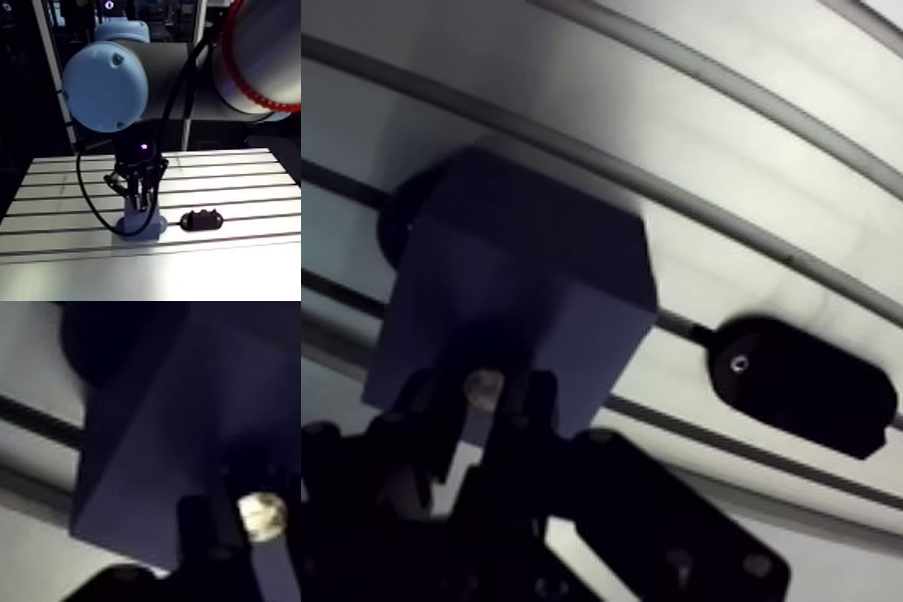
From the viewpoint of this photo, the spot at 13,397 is 25.5 centimeters away.
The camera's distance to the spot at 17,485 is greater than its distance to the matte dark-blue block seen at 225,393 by 9.8 centimeters.
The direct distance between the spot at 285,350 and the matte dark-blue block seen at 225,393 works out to 1.8 centimeters.
